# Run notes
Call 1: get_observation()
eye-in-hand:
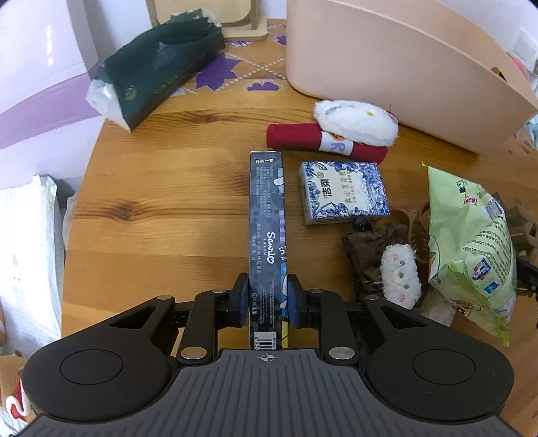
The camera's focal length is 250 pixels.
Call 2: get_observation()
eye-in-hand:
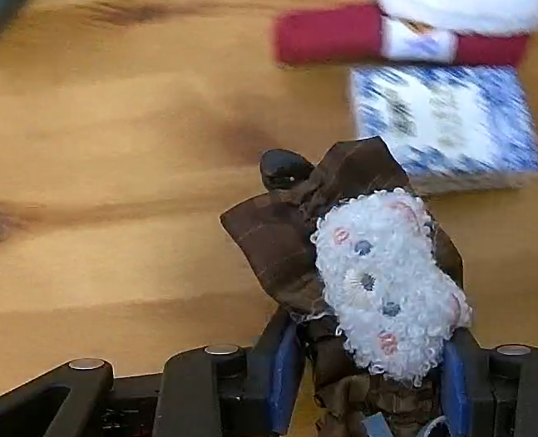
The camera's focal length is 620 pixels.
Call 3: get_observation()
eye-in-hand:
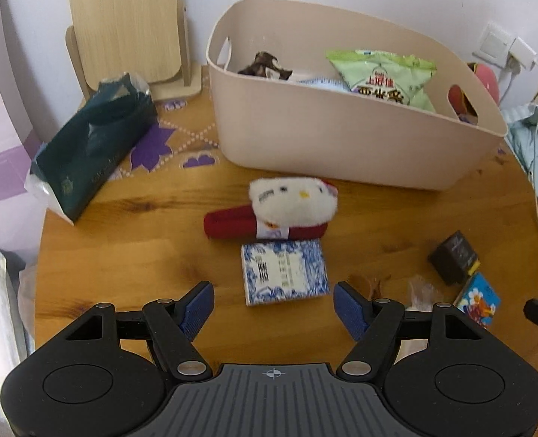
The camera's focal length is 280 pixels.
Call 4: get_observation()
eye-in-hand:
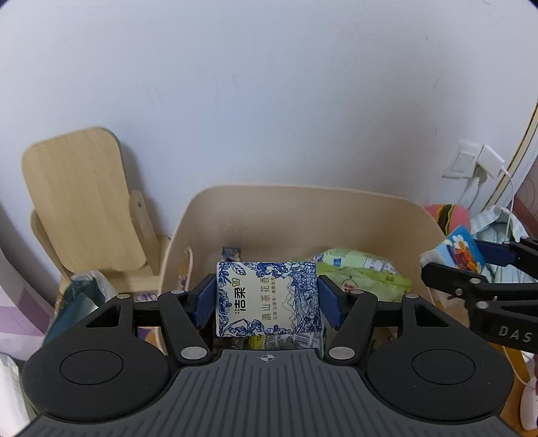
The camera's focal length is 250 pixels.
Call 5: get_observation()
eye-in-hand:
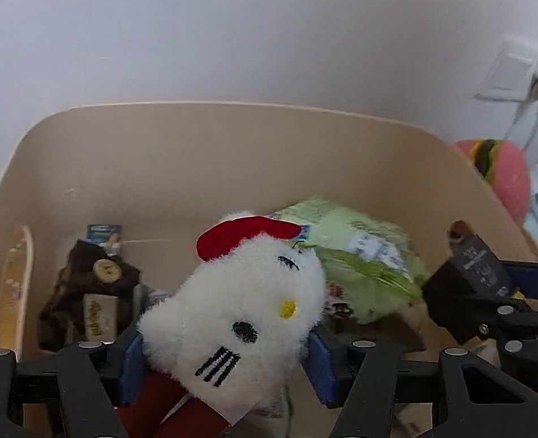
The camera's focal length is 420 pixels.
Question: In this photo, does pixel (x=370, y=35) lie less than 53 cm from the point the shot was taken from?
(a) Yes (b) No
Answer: a

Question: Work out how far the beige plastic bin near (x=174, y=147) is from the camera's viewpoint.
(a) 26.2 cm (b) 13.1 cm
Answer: a

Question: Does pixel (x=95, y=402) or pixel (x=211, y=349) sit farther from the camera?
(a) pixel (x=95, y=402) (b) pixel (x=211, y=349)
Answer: b

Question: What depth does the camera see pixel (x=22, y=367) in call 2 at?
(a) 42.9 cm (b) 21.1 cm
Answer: b

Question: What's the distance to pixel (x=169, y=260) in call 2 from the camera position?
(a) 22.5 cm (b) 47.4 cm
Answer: a

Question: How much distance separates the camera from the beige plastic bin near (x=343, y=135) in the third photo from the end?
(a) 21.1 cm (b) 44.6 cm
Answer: a

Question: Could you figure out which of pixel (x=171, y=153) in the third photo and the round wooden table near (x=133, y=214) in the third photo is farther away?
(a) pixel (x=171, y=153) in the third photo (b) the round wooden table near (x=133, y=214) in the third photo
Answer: a

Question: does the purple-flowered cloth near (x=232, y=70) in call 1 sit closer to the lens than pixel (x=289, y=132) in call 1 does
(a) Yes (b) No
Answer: b

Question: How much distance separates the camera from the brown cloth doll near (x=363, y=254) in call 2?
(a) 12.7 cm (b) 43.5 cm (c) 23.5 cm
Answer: a

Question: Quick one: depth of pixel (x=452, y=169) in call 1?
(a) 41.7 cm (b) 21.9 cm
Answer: b

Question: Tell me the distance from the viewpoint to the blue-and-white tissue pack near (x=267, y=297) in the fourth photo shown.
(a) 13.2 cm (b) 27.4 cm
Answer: a

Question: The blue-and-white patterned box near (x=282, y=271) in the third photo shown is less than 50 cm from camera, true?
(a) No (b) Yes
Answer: b

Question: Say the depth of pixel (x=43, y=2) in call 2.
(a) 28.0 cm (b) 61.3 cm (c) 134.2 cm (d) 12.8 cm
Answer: a

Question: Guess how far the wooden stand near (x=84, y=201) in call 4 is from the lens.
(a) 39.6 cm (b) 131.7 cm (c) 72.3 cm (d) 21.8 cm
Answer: d

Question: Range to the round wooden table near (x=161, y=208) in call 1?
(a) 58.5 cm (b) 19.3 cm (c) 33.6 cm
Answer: b

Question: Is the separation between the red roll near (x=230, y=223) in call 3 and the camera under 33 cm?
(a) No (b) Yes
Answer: b

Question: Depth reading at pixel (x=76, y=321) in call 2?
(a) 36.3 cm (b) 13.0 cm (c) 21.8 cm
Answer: c

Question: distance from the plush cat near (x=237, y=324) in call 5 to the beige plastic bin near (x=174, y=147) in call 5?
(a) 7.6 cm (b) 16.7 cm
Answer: b

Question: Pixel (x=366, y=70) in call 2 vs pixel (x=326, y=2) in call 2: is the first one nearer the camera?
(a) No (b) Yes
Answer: b

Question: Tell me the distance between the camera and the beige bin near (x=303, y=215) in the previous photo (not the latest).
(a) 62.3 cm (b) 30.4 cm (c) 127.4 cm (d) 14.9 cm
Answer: b

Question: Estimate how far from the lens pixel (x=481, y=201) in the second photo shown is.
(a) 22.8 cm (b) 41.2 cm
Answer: a

